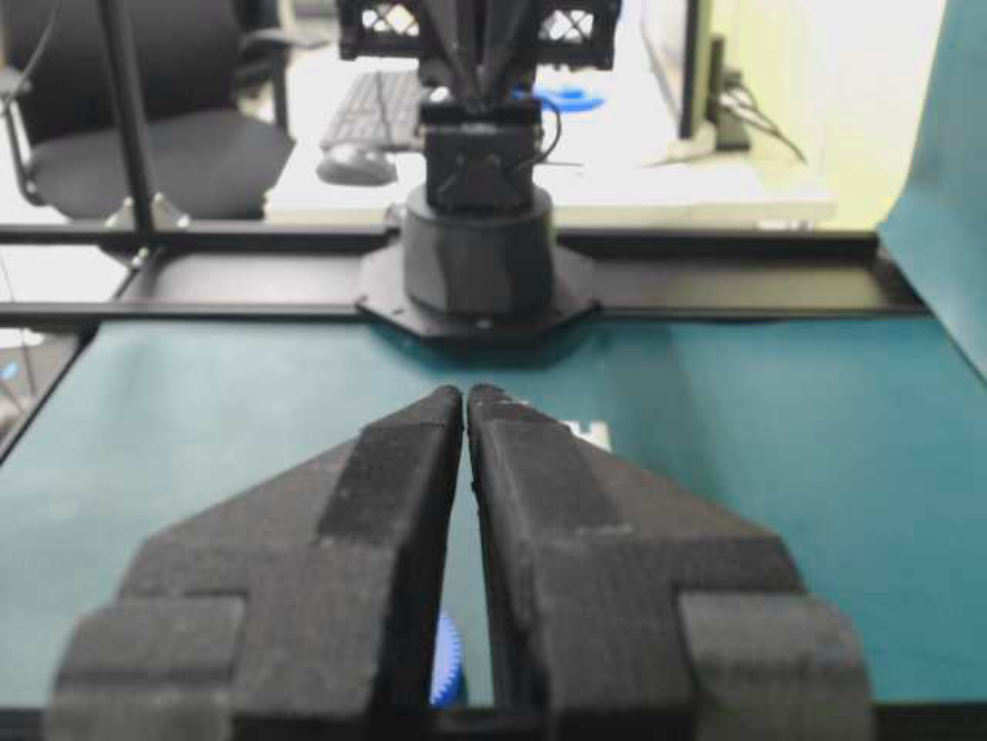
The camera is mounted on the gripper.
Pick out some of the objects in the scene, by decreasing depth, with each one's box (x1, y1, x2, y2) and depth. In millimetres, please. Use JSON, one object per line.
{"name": "black office chair", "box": [0, 0, 293, 219], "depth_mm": 1674}
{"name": "black keyboard", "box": [321, 71, 424, 151], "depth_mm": 1251}
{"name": "computer mouse", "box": [318, 144, 398, 187], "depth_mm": 1043}
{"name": "blue plastic object", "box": [881, 2, 987, 380], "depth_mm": 708}
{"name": "blue plastic object", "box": [0, 318, 987, 707], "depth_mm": 568}

